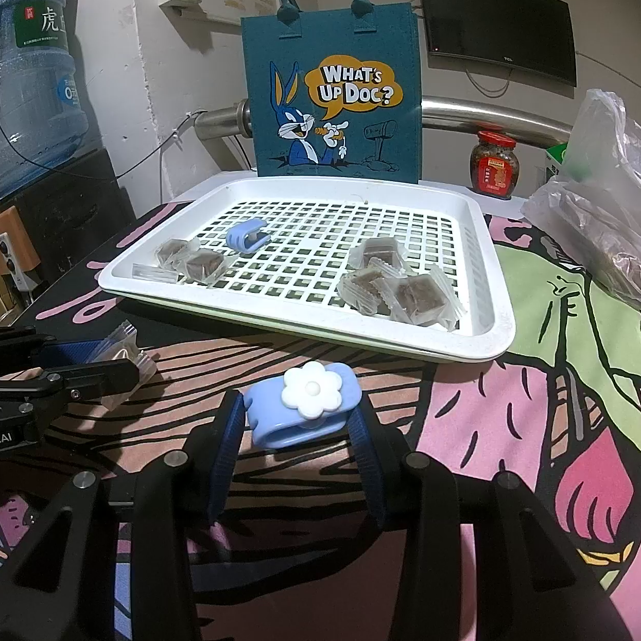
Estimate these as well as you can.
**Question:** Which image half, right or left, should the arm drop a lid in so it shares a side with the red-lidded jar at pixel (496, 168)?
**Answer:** right

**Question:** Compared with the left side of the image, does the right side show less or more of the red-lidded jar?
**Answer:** more

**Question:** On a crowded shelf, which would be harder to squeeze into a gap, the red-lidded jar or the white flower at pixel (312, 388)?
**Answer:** the red-lidded jar

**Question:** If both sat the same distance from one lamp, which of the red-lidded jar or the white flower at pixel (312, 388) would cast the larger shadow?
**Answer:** the red-lidded jar

